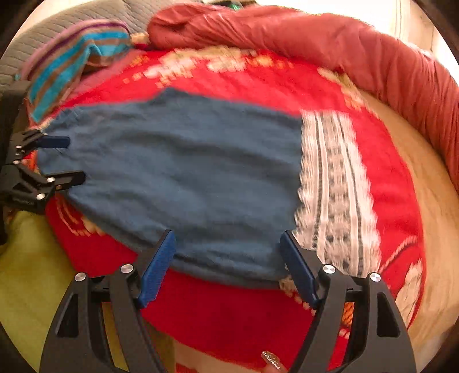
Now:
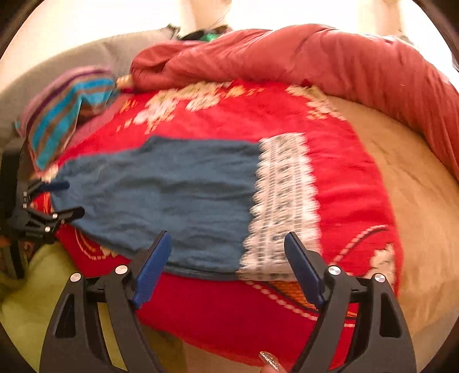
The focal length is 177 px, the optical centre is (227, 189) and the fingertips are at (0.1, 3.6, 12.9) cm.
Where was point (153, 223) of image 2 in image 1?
[159, 196]
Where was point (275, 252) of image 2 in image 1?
[332, 258]
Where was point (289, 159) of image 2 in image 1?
[337, 142]
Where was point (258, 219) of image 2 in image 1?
[307, 209]
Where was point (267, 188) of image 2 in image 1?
[316, 171]
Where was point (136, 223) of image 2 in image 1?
[135, 192]
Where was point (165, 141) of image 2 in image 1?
[182, 96]
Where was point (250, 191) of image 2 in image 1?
[293, 170]
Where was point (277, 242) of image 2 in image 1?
[334, 243]
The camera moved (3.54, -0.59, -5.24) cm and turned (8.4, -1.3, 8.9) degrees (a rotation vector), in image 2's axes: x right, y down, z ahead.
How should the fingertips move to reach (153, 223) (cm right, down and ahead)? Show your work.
Match in image 1: (159, 196)
Lens distortion: too large to triangulate
Estimated depth: about 19.1 cm
Right of the camera: about -8.6 cm
Down from the camera: about 4.0 cm
From the fingertips = (right, down, depth) - fingertips = (-8.6, 4.0, 19.1) - (0.1, 3.6, 12.9) = (-8.7, 0.4, 6.2) cm
Between the fingers? no
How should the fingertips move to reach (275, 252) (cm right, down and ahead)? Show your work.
Match in image 1: (332, 258)
Lens distortion: too large to triangulate
Estimated depth: about 13.6 cm
Right of the camera: about 4.0 cm
Down from the camera: about 5.2 cm
From the fingertips = (right, down, depth) - fingertips = (4.0, 5.2, 13.6) - (0.1, 3.6, 12.9) = (3.9, 1.6, 0.7) cm
Between the fingers? maybe
